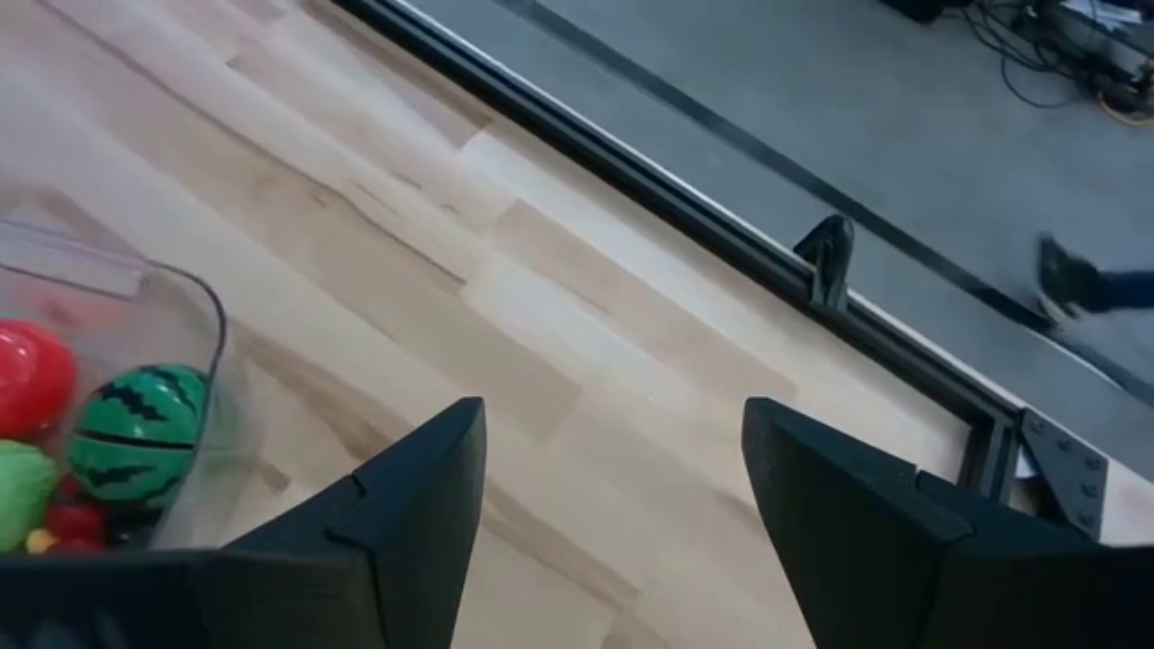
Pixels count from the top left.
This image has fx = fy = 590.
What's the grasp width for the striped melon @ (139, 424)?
Around 2.0 in

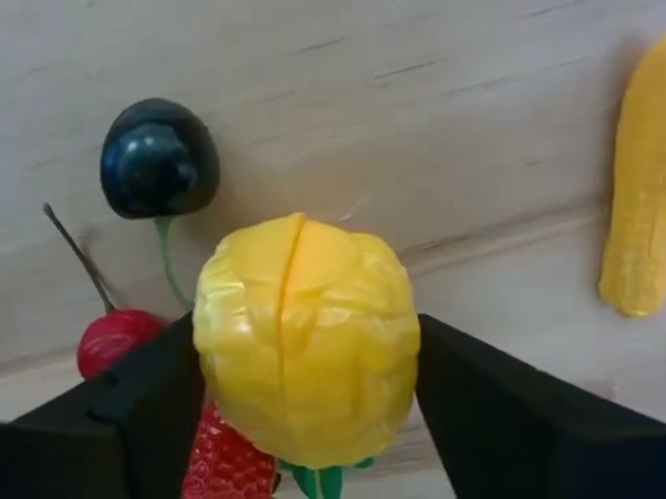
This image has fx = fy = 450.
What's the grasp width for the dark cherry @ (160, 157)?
Around 0.9 in

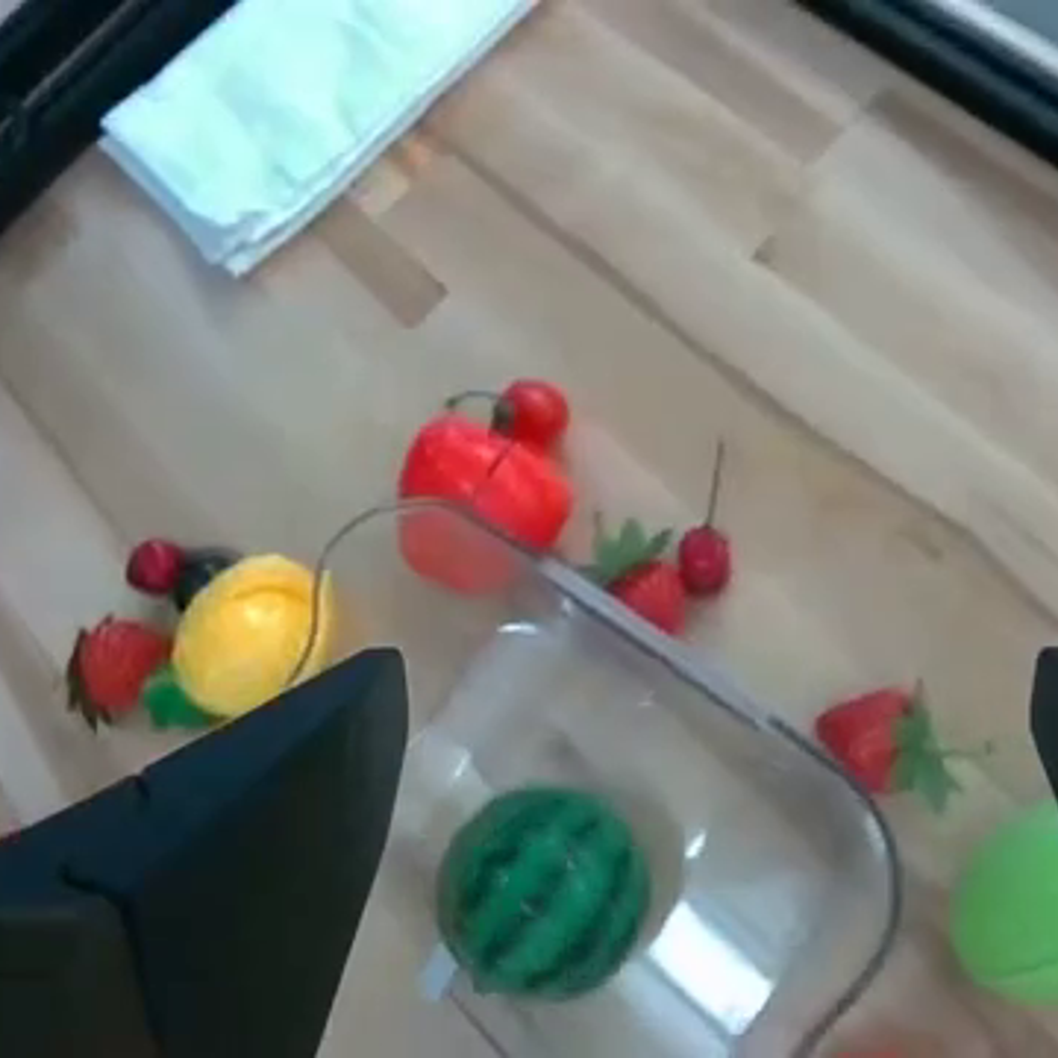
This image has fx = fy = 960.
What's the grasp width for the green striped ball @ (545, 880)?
Around 2.4 in

